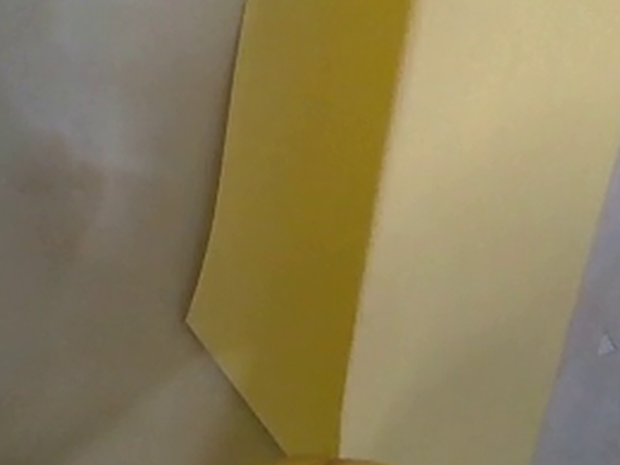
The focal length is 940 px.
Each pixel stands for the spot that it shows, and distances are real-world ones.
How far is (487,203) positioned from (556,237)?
2.7 cm

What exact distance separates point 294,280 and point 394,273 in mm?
11

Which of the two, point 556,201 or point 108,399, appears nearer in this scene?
point 108,399

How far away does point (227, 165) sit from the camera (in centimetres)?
10.3

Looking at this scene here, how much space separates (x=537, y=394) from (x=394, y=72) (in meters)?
0.083

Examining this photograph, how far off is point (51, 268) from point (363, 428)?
0.038m

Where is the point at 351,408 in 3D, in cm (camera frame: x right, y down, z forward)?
(0.5, 1.9, 10.2)

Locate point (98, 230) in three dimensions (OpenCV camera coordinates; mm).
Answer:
(-21, 0, 96)

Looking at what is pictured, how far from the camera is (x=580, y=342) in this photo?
0.195m

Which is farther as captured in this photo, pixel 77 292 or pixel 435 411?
pixel 435 411

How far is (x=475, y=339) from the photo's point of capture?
0.126 m

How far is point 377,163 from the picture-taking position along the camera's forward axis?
0.094 m

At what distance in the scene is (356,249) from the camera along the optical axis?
9.6 cm

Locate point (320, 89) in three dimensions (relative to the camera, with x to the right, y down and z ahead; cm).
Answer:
(0.1, -1.5, 9.5)

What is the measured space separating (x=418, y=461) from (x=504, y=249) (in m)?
0.030

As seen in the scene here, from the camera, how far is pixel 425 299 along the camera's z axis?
110 mm

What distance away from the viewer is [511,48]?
0.353ft

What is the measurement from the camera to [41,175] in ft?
0.292

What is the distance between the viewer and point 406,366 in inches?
4.36

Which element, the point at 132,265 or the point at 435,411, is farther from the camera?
the point at 435,411
